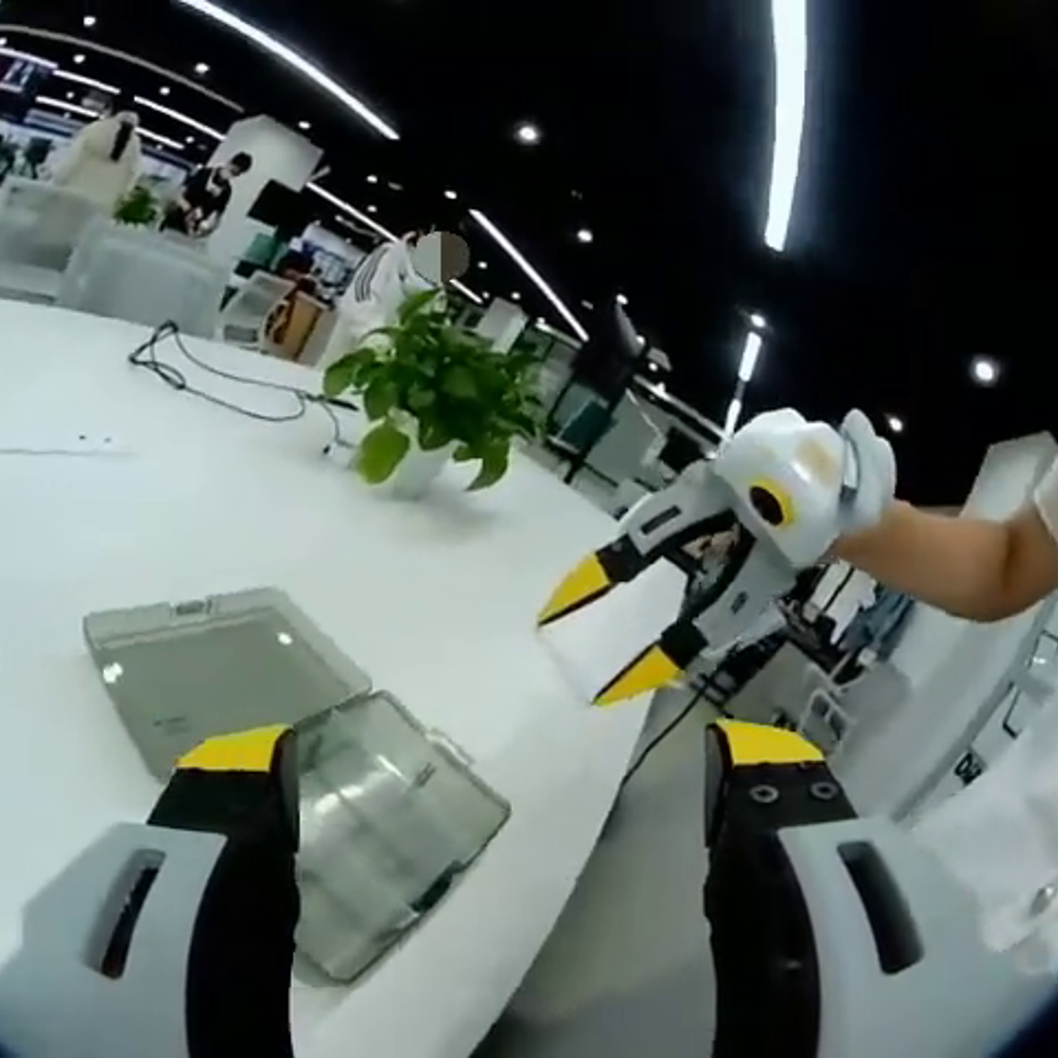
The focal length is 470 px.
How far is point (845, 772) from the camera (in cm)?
143.8
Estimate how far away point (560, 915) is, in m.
0.235
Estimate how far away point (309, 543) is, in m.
0.459
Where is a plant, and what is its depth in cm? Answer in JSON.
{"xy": [426, 373], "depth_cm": 63.6}
